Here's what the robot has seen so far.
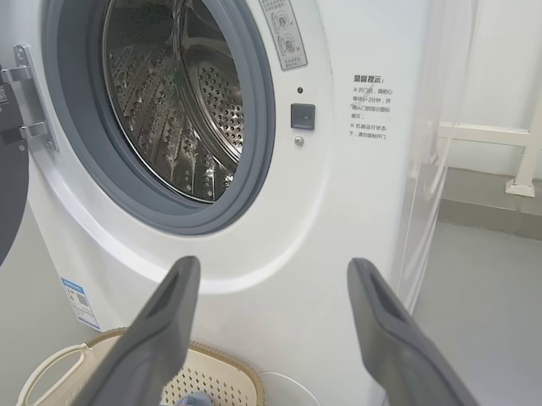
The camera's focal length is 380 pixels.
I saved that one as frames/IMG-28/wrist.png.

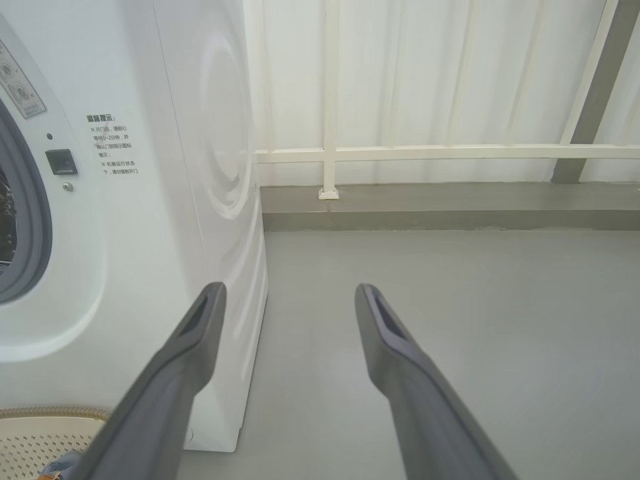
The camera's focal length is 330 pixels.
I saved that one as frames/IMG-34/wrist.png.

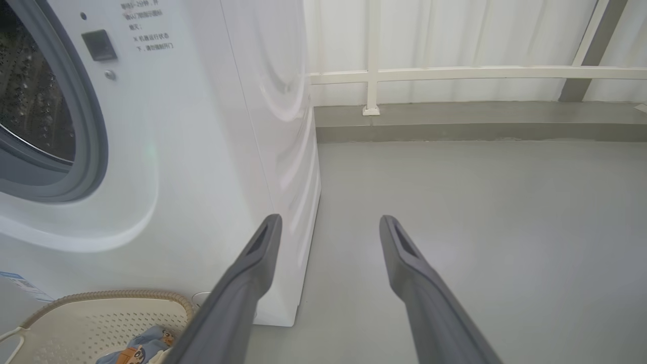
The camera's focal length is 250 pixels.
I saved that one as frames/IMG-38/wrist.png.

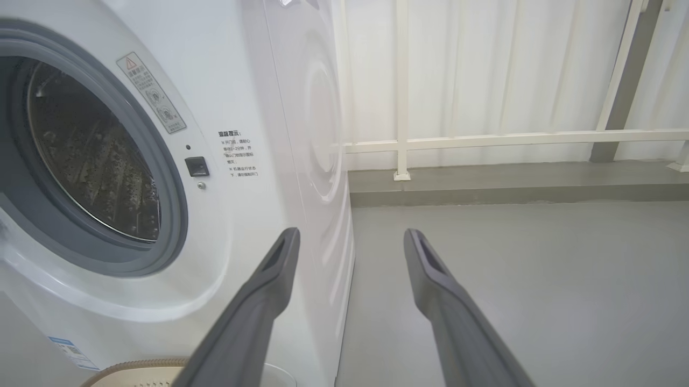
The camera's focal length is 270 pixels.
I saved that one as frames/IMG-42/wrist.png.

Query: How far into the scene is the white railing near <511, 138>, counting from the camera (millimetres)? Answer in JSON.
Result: {"estimate_mm": 1065}
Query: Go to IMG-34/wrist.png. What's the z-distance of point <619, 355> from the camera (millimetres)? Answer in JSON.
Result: {"estimate_mm": 693}
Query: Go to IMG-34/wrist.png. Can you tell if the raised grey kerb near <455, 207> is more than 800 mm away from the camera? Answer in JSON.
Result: {"estimate": true}
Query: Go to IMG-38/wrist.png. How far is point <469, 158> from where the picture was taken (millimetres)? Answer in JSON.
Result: {"estimate_mm": 874}
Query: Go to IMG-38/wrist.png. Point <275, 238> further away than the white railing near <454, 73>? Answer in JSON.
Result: {"estimate": false}
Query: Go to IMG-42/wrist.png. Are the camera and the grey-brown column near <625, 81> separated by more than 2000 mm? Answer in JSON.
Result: {"estimate": false}
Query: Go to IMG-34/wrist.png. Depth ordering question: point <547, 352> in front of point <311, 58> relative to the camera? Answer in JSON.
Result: {"estimate": true}
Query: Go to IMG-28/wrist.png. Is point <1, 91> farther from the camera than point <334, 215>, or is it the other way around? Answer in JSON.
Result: {"estimate": "point <1, 91>"}
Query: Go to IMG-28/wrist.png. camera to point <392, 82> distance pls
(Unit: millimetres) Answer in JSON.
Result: {"estimate_mm": 276}
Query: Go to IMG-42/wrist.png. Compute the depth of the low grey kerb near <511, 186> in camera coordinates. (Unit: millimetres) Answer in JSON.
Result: {"estimate_mm": 1027}
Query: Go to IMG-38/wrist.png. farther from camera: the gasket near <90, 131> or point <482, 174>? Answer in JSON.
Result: {"estimate": "point <482, 174>"}
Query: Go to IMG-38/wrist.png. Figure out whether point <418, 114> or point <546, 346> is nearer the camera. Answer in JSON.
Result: {"estimate": "point <546, 346>"}
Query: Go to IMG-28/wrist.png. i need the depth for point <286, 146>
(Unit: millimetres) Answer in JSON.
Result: {"estimate_mm": 360}
